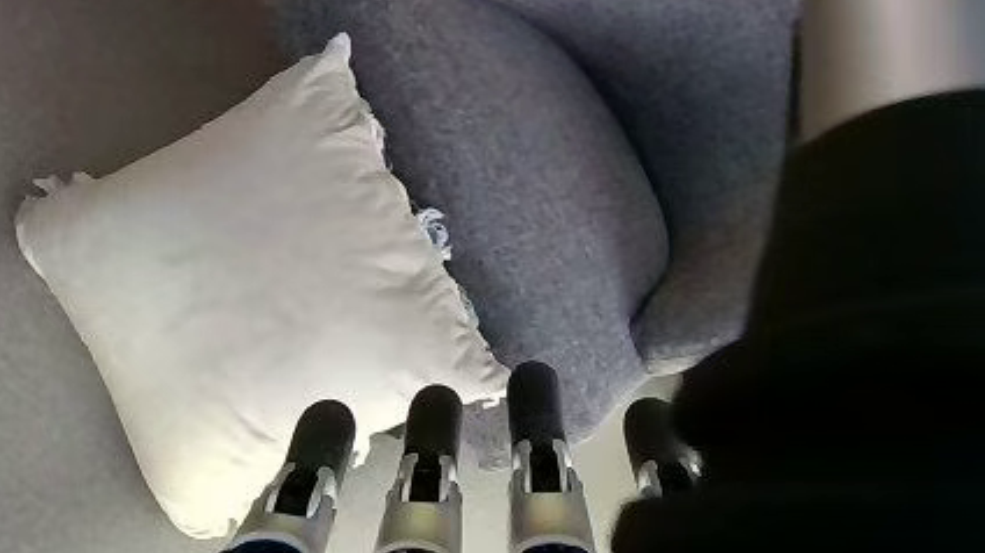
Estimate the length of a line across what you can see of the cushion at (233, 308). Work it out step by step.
Physical size ≈ 32.7 cm
Endpoints: (102, 375), (415, 217)
Size in pixels = √((415 - 102)² + (375 - 217)²) = 351 px
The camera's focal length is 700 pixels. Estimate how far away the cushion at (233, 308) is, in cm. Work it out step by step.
Depth = focal length · physical size / size in pixels = 700 · 32.7 / 351 = 65.2 cm
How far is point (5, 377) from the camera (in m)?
0.658
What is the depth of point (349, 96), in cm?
68.2
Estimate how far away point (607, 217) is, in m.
0.877
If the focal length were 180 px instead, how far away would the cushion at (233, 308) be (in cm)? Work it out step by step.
Depth = focal length · physical size / size in pixels = 180 · 32.7 / 351 = 16.8 cm
